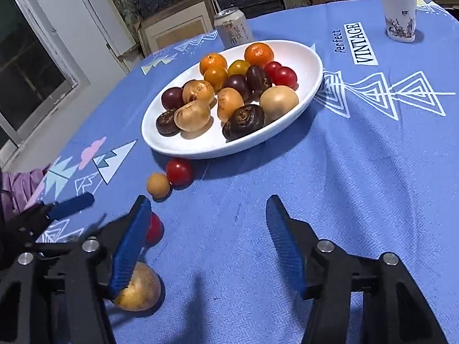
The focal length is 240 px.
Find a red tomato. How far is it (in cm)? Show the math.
Pixel: (179, 171)
Edge pixels: (179, 158), (179, 186)
Apparent size = 186 - 158 = 28 px
True size ~ 2.9 cm
Distance = focal length * true size / apparent size = 240 * 2.9 / 28 = 24.9 cm
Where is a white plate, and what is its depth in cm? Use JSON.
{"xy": [298, 57], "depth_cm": 30.8}
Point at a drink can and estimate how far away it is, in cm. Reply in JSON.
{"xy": [230, 22], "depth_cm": 41.8}
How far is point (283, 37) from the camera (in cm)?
42.8
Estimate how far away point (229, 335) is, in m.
0.124
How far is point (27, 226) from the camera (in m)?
0.163
